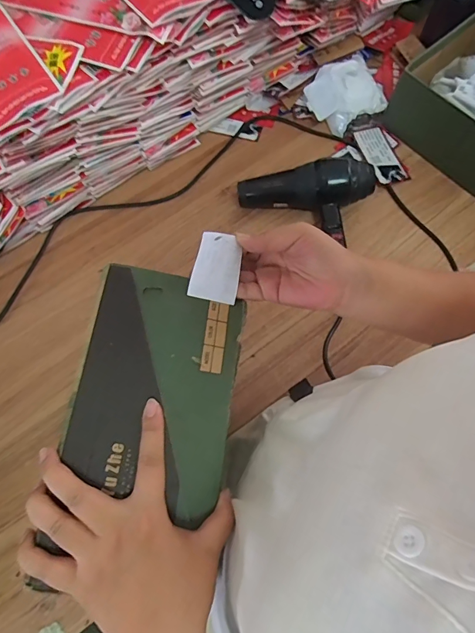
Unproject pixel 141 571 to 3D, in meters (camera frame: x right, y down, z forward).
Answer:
(-0.060, 0.161, 0.251)

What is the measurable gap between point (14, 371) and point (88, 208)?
1.084 ft

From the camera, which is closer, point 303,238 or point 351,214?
point 303,238

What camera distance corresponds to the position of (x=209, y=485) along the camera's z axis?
0.32 meters

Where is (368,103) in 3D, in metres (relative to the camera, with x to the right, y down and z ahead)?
(0.251, -0.408, 0.762)

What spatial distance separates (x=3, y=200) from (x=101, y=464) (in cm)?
55.1

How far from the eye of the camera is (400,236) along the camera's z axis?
73.7 cm

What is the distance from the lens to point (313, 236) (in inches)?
13.60

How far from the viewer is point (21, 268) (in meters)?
0.73

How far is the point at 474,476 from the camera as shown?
17.4 cm

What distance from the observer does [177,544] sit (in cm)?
26.9

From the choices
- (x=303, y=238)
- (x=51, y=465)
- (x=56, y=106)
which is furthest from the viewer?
(x=56, y=106)

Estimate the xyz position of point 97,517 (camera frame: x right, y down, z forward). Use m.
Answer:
(-0.096, 0.138, 0.273)

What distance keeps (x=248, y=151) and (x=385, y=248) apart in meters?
0.34

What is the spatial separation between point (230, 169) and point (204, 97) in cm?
13.8

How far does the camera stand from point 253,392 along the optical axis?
2.136ft

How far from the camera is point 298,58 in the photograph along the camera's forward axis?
81.9cm

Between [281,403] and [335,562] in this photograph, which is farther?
[281,403]

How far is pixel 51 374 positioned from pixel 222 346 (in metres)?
0.44

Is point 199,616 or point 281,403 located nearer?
point 199,616

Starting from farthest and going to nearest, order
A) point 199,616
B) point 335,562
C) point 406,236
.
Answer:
point 406,236 > point 199,616 > point 335,562

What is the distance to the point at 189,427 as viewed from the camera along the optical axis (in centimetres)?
33.1

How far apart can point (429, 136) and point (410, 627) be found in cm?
79.9
